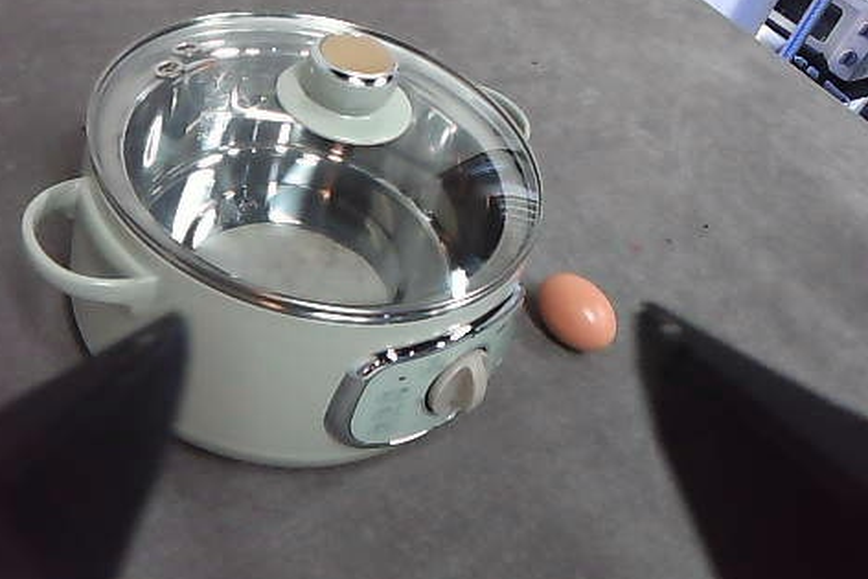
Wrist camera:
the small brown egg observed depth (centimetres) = 55.9
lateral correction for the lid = left
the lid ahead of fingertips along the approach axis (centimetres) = 37.4
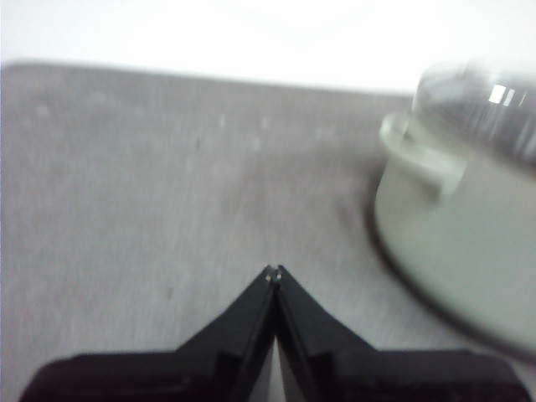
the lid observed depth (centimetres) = 36.6
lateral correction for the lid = right
